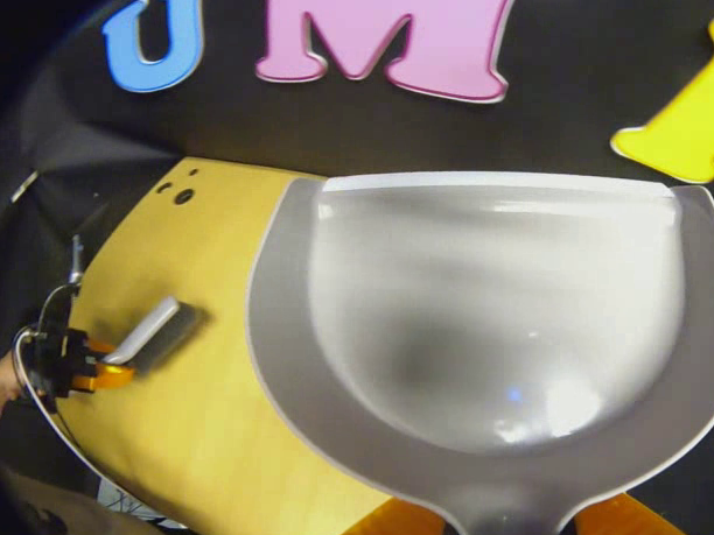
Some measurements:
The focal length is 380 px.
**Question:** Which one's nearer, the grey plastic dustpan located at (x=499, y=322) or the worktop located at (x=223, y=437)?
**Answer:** the grey plastic dustpan

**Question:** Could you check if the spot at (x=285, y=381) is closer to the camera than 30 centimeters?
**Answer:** yes

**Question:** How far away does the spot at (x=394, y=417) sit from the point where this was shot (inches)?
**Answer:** 5.7 inches

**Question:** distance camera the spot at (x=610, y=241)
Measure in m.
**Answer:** 0.137 meters

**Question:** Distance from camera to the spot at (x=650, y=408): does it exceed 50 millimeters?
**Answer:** yes

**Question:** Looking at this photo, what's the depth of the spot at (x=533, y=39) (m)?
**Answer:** 0.285 meters

